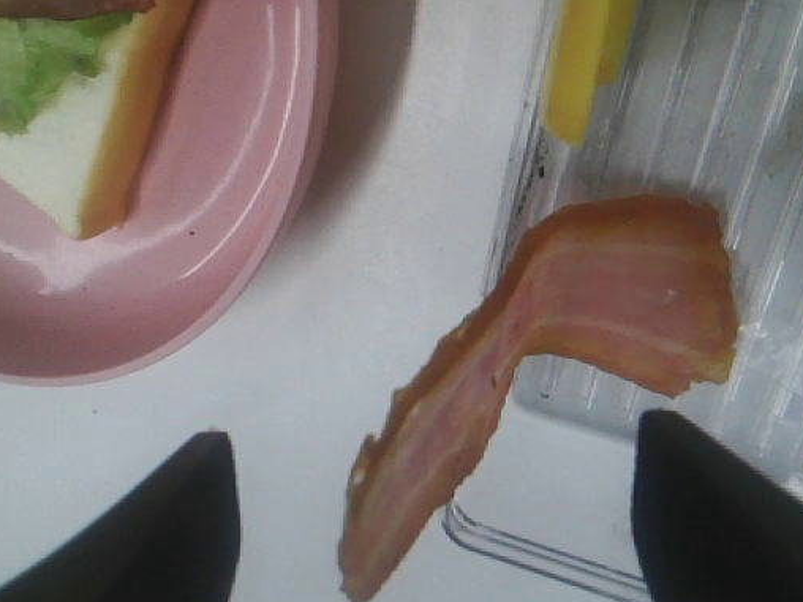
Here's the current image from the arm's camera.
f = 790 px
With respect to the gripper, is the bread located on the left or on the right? left
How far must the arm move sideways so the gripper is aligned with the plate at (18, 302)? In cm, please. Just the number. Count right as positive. -12.1
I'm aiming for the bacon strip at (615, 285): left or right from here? right
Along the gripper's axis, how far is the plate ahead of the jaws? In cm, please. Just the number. 12.7
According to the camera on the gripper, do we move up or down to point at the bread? up
